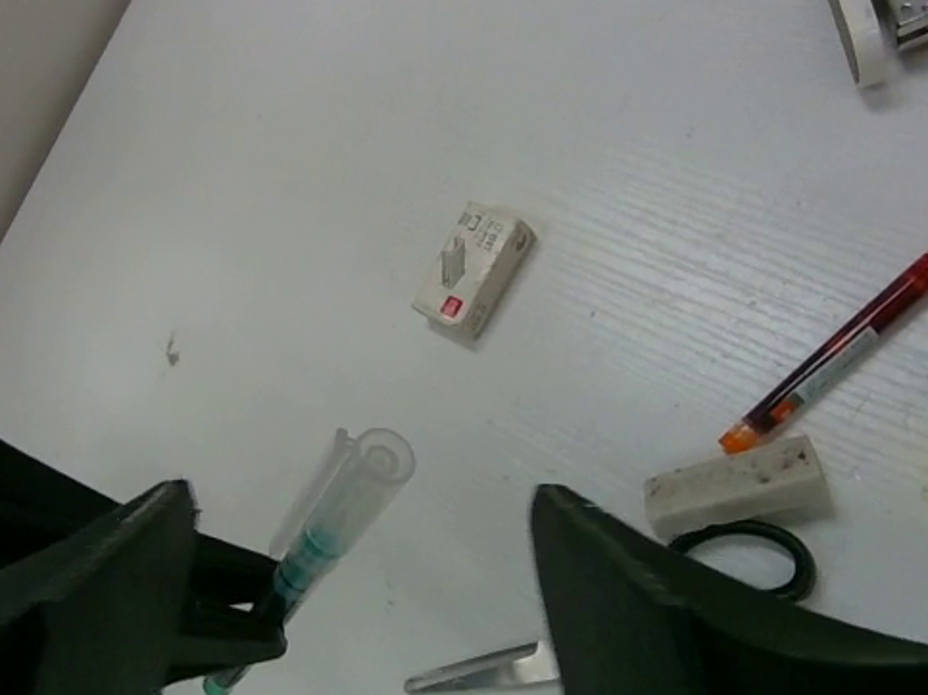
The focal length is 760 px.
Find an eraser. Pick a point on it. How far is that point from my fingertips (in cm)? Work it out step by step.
Where the fingertips would meet: pixel (358, 500), depth: about 14.9 cm
Eraser: pixel (773, 479), depth: about 23.2 cm
Ahead = object depth - fingertip depth = 23.2 - 14.9 = 8.3 cm
Right of the fingertips: about 12.8 cm
Down from the fingertips: about 0.5 cm
Straight-line distance = sqrt(ahead^2 + right^2 + down^2) = sqrt(8.3^2 + 12.8^2 + 0.5^2) = 15.3 cm
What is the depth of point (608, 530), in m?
0.11
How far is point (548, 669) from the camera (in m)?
0.27
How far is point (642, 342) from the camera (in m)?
0.29
